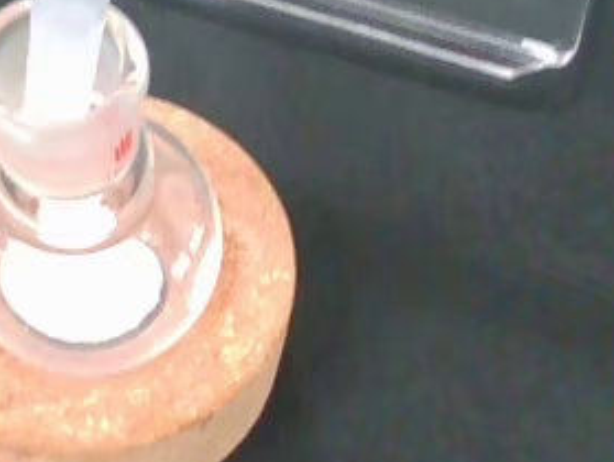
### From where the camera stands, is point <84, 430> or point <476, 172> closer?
point <84, 430>

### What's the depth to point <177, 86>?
30.8 cm

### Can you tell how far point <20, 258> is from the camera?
22.9 cm

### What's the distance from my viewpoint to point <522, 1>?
33.7 cm

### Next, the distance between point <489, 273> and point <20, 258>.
10.9 cm

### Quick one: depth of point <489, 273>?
29.3 cm

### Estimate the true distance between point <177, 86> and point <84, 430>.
10.6 cm

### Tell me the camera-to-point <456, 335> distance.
28.3 cm

